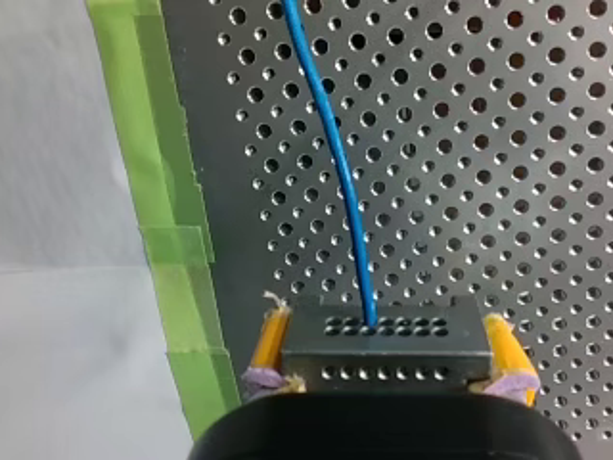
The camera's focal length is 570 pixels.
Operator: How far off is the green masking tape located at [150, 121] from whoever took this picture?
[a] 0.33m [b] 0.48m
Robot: [a]
